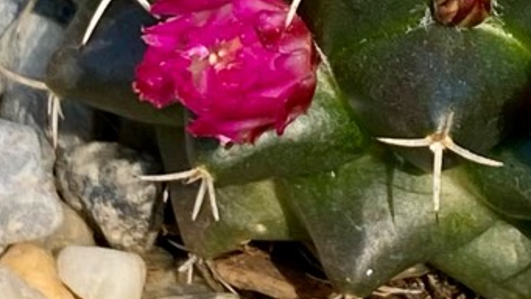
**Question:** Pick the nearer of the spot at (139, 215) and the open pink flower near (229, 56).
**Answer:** The open pink flower near (229, 56).

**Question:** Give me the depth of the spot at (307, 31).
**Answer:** 10.0 in.

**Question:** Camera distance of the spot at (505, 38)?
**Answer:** 10.0 in.

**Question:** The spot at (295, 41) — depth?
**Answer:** 9.8 in.

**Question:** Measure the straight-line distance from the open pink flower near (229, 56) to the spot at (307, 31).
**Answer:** 0.5 in.

